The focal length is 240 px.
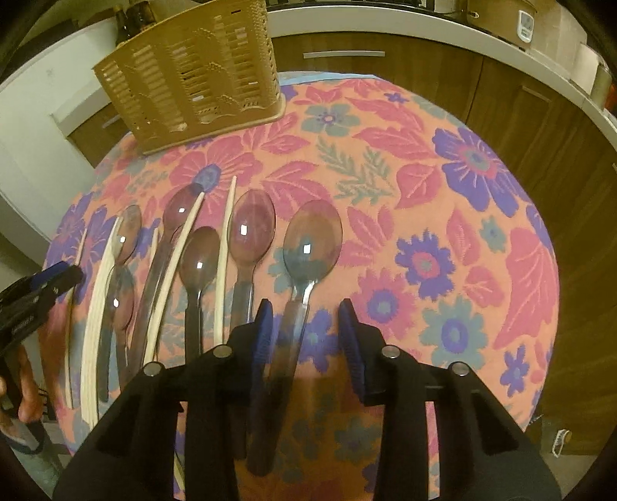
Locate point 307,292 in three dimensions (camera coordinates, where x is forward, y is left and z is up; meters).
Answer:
(0.135, 0.000, -0.024)

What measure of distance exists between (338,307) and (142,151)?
0.290m

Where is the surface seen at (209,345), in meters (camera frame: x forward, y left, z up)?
(0.125, 0.058, -0.056)

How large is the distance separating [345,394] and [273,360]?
1.69 inches

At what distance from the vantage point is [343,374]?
0.112 m

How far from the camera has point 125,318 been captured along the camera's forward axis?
0.444 feet

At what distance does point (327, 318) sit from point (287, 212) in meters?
0.077

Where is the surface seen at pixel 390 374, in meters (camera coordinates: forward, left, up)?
(0.069, -0.028, -0.042)

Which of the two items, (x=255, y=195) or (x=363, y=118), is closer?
(x=255, y=195)

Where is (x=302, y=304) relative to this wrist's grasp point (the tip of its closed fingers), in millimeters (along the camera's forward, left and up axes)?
(2, 4, 6)

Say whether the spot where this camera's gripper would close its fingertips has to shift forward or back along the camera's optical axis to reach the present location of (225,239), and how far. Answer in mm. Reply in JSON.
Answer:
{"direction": "forward", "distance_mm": 27}

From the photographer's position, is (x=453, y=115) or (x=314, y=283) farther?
(x=453, y=115)

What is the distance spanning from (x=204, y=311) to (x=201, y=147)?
173 mm

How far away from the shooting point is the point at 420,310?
0.402 ft

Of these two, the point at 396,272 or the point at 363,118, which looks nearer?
the point at 396,272

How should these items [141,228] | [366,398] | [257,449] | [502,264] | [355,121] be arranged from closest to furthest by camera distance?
[366,398] < [257,449] < [502,264] < [141,228] < [355,121]

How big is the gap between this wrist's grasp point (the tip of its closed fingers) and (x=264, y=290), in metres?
0.031

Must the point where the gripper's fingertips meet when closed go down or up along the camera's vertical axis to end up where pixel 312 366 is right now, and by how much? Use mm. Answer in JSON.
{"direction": "down", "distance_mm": 25}

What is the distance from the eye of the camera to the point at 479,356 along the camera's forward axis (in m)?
0.104

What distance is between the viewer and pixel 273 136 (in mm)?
205

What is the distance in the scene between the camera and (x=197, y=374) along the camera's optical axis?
0.064 m

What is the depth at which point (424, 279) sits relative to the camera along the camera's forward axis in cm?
13.0

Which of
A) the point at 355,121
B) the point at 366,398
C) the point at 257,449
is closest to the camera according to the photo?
the point at 366,398

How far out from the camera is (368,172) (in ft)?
0.566

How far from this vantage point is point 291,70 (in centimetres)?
33.0

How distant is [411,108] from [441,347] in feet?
0.798

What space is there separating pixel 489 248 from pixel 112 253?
0.310 meters
